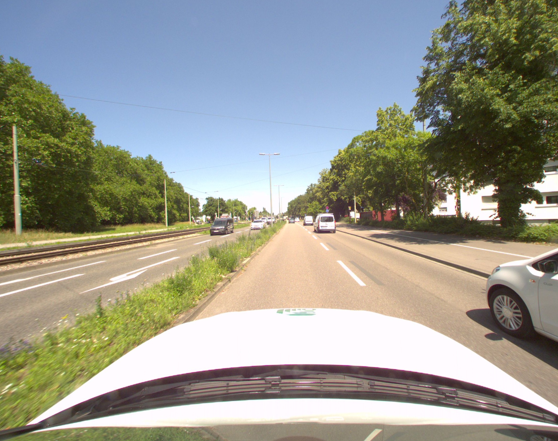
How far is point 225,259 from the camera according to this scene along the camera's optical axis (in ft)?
21.4

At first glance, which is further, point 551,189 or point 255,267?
point 551,189

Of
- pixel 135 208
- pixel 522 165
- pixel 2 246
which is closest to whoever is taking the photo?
pixel 522 165

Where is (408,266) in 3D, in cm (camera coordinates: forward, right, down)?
(713, 392, 138)

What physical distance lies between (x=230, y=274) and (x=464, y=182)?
70.0ft

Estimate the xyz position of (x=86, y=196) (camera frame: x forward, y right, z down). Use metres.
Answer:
(37.35, -27.99, -3.45)

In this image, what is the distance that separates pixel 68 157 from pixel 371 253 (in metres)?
33.0

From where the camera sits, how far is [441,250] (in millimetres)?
9065

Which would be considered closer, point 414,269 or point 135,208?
point 414,269

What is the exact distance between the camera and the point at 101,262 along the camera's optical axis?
10850 millimetres

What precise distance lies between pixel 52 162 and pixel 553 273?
3880 centimetres

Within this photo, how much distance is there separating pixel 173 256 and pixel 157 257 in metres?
0.68

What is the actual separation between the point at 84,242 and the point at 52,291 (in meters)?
17.9

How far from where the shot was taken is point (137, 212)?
61228 mm

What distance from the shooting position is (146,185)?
67.7 metres

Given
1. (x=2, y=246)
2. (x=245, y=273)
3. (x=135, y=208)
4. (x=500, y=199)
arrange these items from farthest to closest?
(x=135, y=208), (x=2, y=246), (x=500, y=199), (x=245, y=273)

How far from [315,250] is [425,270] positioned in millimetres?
5149

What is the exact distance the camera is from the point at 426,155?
12.9 m

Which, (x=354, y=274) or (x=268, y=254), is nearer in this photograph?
(x=354, y=274)

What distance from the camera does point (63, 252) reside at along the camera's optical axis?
1455cm

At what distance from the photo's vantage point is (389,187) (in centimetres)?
2519

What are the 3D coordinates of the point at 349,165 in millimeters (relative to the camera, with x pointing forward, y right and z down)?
(53782, 16162, -12161)

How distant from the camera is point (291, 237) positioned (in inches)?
726
